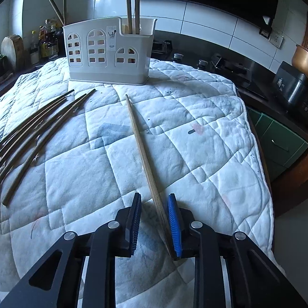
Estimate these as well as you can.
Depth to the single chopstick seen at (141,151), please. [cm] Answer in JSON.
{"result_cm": 16}

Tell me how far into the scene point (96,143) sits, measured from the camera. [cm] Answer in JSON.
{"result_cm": 16}

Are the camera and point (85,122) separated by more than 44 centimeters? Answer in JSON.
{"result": false}

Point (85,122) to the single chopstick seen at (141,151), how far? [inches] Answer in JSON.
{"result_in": 4}

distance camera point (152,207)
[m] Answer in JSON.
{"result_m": 0.12}

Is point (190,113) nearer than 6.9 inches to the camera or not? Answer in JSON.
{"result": false}

